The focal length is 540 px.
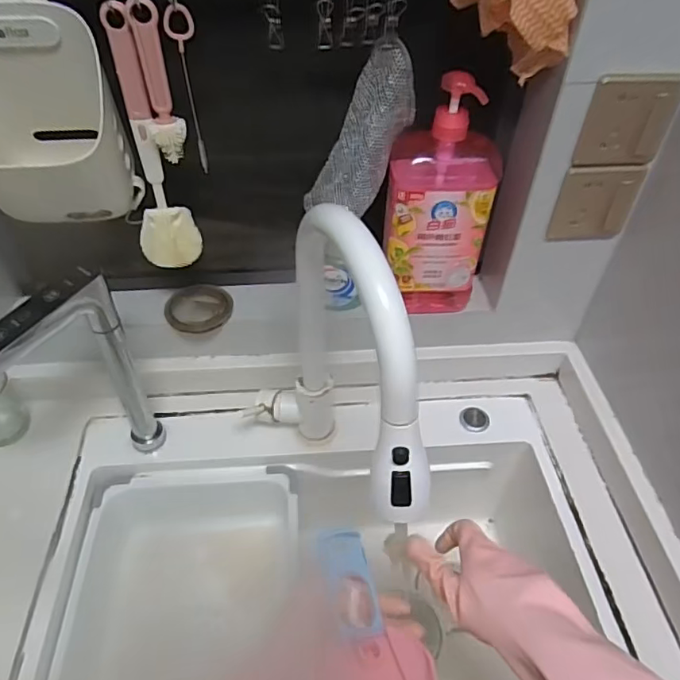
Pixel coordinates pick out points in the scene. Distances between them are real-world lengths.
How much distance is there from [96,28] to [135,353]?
0.373 m

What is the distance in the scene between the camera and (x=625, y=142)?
543 millimetres

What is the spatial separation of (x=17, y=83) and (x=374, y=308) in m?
0.454

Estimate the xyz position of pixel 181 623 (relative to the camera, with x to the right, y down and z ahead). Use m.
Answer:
(-0.209, 0.375, 0.719)

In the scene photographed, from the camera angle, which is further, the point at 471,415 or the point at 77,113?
the point at 471,415

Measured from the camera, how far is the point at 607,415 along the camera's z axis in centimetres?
66.7

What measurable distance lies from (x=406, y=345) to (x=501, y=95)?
0.358m

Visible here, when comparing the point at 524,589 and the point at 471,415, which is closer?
the point at 524,589

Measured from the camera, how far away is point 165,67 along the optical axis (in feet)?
1.573

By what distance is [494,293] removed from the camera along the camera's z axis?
69.8 cm

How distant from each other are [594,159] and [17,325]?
57.4 cm

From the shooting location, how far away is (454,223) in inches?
23.59

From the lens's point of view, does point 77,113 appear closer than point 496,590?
No

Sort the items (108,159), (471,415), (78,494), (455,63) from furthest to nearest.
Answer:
1. (471,415)
2. (78,494)
3. (455,63)
4. (108,159)

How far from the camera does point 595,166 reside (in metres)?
0.562

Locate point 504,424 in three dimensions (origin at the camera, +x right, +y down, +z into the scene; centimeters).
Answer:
(21.8, 11.2, 71.9)

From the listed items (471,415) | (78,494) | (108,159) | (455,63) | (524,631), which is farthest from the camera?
(471,415)

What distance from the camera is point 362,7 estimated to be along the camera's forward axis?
0.468m

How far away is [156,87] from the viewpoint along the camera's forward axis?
0.489 m

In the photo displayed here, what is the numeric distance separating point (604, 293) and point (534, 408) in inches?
6.96

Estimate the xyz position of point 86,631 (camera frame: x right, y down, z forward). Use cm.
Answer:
(-27.9, 32.1, 60.0)

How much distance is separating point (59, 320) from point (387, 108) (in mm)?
379

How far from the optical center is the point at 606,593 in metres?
0.576
